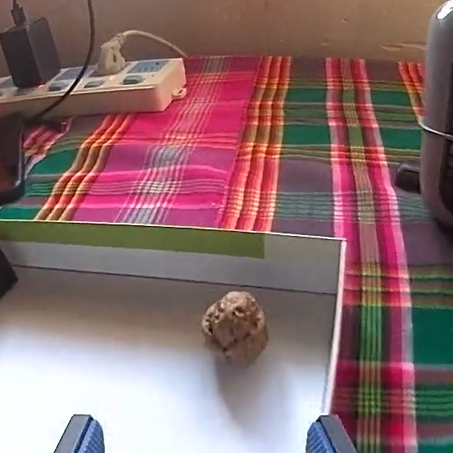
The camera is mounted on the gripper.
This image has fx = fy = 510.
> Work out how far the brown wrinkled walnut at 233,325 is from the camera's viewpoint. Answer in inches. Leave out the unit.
8.0
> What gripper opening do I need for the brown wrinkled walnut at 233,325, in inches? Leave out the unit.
1.1
